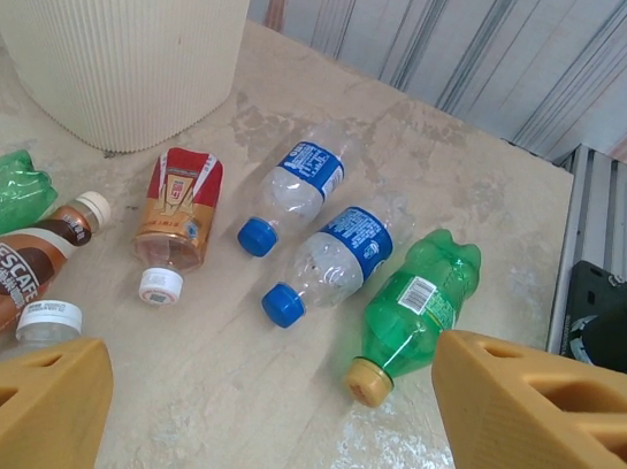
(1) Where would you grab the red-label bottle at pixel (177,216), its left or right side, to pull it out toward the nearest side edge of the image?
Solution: left
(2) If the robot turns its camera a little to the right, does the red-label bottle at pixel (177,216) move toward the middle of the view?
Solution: no
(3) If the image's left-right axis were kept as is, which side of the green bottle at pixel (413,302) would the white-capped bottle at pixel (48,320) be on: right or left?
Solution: left
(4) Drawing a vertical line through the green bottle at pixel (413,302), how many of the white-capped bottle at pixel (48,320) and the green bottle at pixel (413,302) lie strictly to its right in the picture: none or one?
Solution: none
